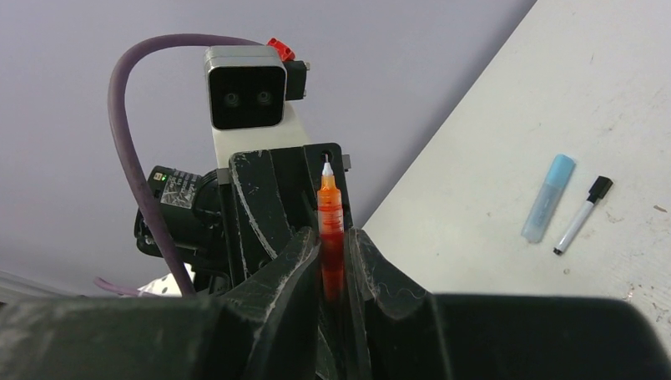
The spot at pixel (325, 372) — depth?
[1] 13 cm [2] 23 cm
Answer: 1
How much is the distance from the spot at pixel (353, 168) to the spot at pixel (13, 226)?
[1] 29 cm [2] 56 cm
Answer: 2
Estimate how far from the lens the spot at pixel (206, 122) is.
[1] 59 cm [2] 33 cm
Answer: 1
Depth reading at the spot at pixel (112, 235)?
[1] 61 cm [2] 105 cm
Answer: 1
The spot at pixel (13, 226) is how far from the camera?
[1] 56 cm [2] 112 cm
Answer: 1
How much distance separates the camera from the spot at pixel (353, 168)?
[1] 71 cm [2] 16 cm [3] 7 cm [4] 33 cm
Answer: 1
